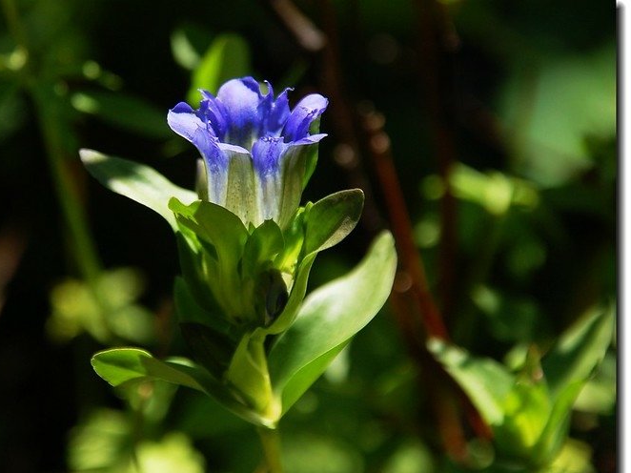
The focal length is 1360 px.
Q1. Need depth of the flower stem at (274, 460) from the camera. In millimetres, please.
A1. Its depth is about 371 mm.

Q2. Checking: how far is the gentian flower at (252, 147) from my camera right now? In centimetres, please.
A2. 33.3 cm or so.

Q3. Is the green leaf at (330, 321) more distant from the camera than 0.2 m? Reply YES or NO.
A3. YES

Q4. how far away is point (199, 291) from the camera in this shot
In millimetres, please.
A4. It's roughly 340 mm from the lens.

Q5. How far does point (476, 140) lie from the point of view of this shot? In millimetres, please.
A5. 543 mm, roughly.

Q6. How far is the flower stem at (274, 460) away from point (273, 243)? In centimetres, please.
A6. I get 7.4 cm.

